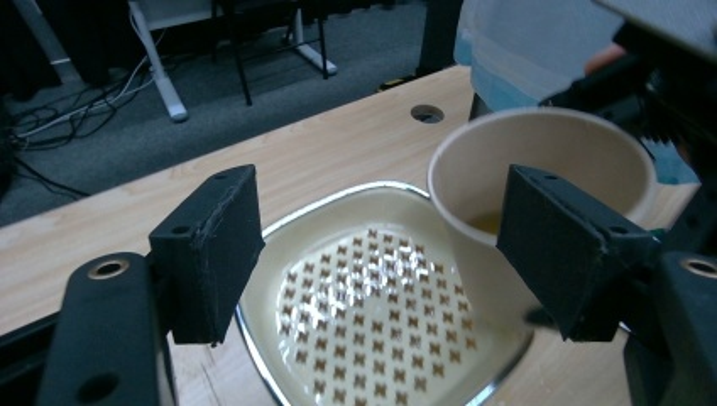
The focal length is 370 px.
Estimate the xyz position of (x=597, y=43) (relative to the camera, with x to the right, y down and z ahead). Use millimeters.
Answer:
(141, -95, 215)

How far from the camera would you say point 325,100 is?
175.5 cm

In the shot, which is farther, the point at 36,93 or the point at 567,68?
the point at 36,93

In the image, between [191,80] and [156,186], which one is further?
[191,80]

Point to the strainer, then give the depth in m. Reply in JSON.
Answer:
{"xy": [364, 323], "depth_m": 0.210}

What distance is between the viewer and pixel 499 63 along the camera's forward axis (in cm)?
28.0

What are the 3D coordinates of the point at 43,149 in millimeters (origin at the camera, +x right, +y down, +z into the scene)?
(-1255, -214, 1447)

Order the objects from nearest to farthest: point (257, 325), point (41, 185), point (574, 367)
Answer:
point (257, 325) → point (574, 367) → point (41, 185)

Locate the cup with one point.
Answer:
[543,161]

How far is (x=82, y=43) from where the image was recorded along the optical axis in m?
1.630

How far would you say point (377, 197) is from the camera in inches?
9.85

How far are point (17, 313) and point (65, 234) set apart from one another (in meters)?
0.087

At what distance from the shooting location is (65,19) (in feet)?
5.056

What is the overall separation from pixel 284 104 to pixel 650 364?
1.780 meters

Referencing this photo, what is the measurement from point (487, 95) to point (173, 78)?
1.940m

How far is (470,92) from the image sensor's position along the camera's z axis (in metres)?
0.594

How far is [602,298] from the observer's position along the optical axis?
0.227ft

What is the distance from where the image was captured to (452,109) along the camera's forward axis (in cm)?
55.9

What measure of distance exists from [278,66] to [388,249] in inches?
76.30
